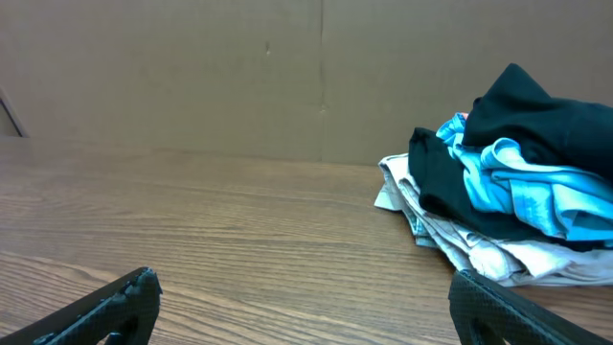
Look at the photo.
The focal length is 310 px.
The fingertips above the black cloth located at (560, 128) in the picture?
No.
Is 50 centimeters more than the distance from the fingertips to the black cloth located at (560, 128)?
Yes.
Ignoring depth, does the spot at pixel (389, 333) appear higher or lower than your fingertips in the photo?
Lower.
